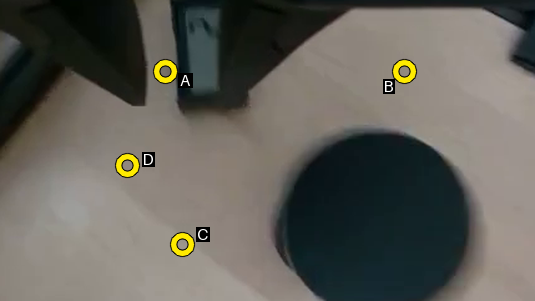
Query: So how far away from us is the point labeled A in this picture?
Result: 21.0 centimeters from the camera.
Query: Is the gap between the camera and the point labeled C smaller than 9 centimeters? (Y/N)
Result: N
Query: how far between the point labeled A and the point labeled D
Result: Straight line: 5.3 centimeters.
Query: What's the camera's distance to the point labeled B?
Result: Close to 21.4 centimeters.
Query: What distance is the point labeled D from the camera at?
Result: It's roughly 19.9 centimeters from the lens.
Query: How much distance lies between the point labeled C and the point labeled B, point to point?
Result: About 14.0 centimeters, straight-line.
